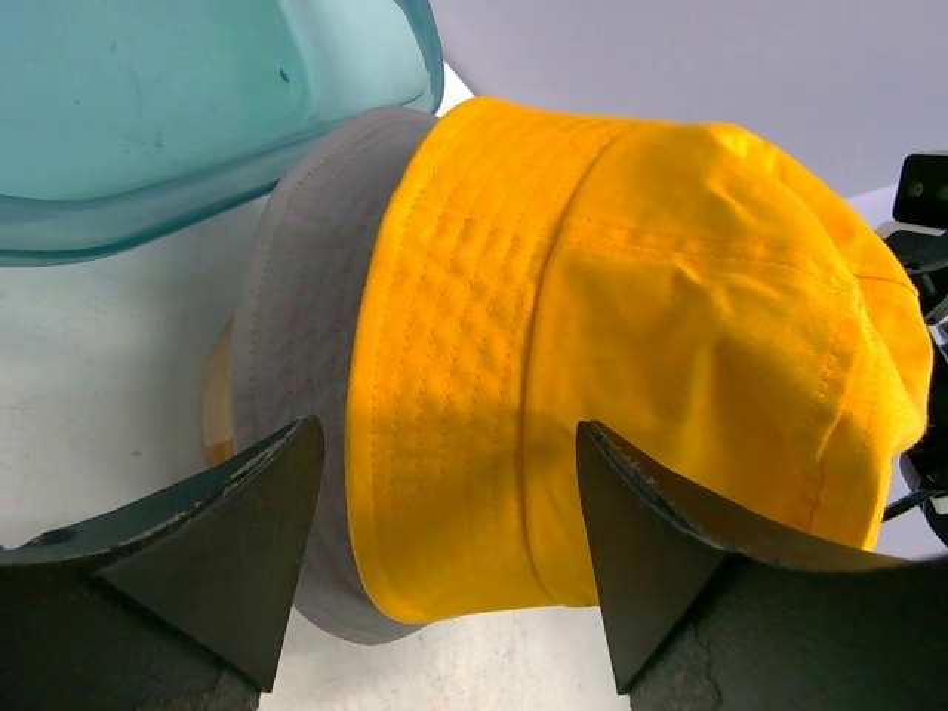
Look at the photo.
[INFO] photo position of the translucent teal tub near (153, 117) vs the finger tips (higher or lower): Higher
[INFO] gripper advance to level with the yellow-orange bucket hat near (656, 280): 1.4 inches
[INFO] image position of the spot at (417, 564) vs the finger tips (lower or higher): Lower
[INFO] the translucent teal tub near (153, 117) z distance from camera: 10.7 inches
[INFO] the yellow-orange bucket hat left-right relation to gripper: Right
